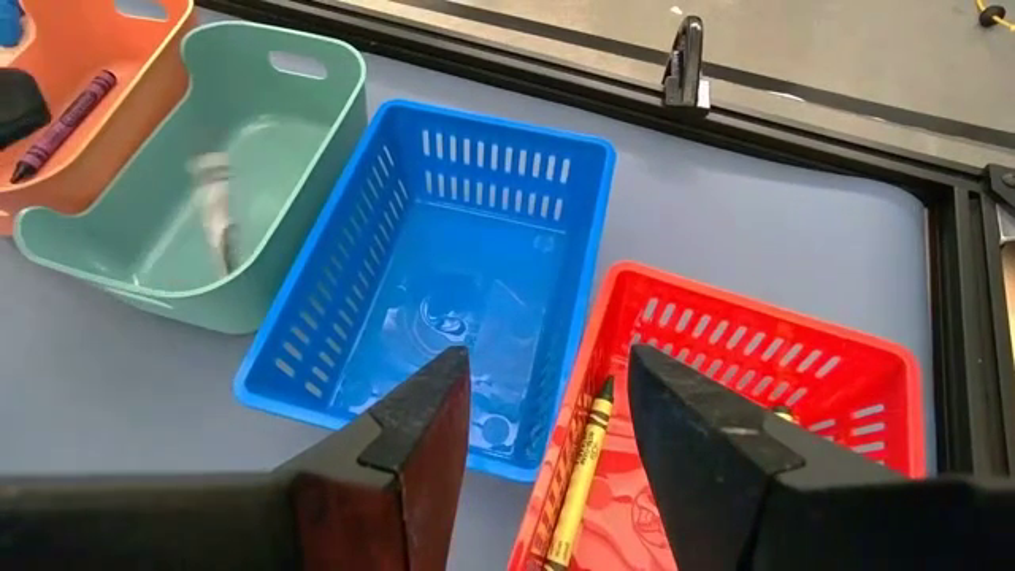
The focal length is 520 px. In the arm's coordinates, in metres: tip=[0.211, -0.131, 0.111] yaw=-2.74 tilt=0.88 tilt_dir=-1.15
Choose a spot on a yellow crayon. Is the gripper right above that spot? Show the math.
Yellow crayon: at (568, 521)
Spot straight below the gripper: (545, 441)
Offset right in the image ≈ 0.010 m
Offset up in the image ≈ -0.020 m
Image right, in the arm's axes = (cos(yaw), sin(yaw)) = (cos(-2.74), sin(-2.74)) = (-0.920, -0.391)
Image up, in the arm's axes = (-sin(yaw), cos(yaw)) = (0.391, -0.920)
Move = offset right × image right + offset up × image up = 0.010 × (-0.920, -0.391) + (-0.020) × (0.391, -0.920) = (-0.017, 0.014) m
Goal = tip + move = (0.211, -0.131) + (-0.017, 0.014) = (0.194, -0.117) m
Length of the move = √((-0.017)² + 0.014²) = 0.022 m
Lined up (within 0.02 m)? 0.022 ≥ 0.02, so no
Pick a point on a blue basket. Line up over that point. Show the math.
Blue basket: at (446, 260)
Spot straight below the gripper: (545, 441)
Offset right in the image ≈ -0.044 m
Offset up in the image ≈ 0.103 m
Image right, in the arm's axes = (cos(yaw), sin(yaw)) = (cos(-2.74), sin(-2.74)) = (-0.920, -0.391)
Image up, in the arm's axes = (-sin(yaw), cos(yaw)) = (0.391, -0.920)
Move = offset right × image right + offset up × image up = -0.044 × (-0.920, -0.391) + 0.103 × (0.391, -0.920) = (0.081, -0.078) m
Goal = tip + move = (0.211, -0.131) + (0.081, -0.078) = (0.292, -0.209) m
Length of the move = √(0.081² + (-0.078)²) = 0.112 m
Lined up to begin with (within 0.02 m)? 0.112 ≥ 0.02, so no
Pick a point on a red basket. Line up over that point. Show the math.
Red basket: at (795, 362)
Spot straight below the gripper: (545, 441)
Offset right in the image ≈ 0.101 m
Offset up in the image ≈ 0.035 m
Image right, in the arm's axes = (cos(yaw), sin(yaw)) = (cos(-2.74), sin(-2.74)) = (-0.920, -0.391)
Image up, in the arm's axes = (-sin(yaw), cos(yaw)) = (0.391, -0.920)
Move = offset right × image right + offset up × image up = 0.101 × (-0.920, -0.391) + 0.035 × (0.391, -0.920) = (-0.079, -0.072) m
Goal = tip + move = (0.211, -0.131) + (-0.079, -0.072) = (0.132, -0.203) m
Length of the move = √((-0.079)² + (-0.072)²) = 0.107 m
Lined up to begin with (within 0.02 m)? 0.107 ≥ 0.02, so no
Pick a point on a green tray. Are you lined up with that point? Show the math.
Green tray: at (273, 113)
Spot straight below the gripper: (545, 441)
Offset right in the image ≈ -0.151 m
Offset up in the image ≈ 0.198 m
Image right, in the arm's axes = (cos(yaw), sin(yaw)) = (cos(-2.74), sin(-2.74)) = (-0.920, -0.391)
Image up, in the arm's axes = (-sin(yaw), cos(yaw)) = (0.391, -0.920)
Move = offset right × image right + offset up × image up = -0.151 × (-0.920, -0.391) + 0.198 × (0.391, -0.920) = (0.216, -0.123) m
Goal = tip + move = (0.211, -0.131) + (0.216, -0.123) = (0.427, -0.254) m
Length of the move = √(0.216² + (-0.123)²) = 0.249 m
Lined up (within 0.02 m)? 0.249 ≥ 0.02, so no
